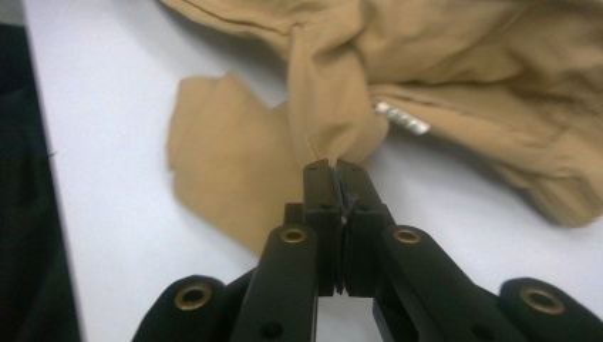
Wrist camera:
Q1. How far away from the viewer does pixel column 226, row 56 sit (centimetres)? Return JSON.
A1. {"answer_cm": 22.9}

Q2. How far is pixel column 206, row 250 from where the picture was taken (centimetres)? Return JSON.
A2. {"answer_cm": 15.5}

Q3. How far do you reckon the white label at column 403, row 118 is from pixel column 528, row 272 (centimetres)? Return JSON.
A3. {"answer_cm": 10.1}

